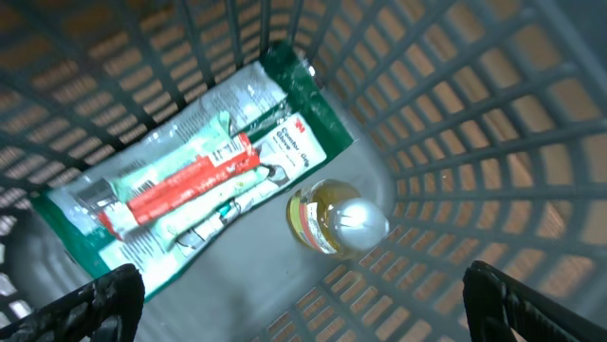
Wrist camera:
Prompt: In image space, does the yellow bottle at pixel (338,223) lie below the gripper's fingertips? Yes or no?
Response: No.

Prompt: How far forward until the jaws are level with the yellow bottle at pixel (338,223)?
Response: 8 centimeters ahead.

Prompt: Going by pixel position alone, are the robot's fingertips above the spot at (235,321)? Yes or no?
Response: Yes.

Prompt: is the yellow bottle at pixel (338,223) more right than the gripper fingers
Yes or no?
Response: yes

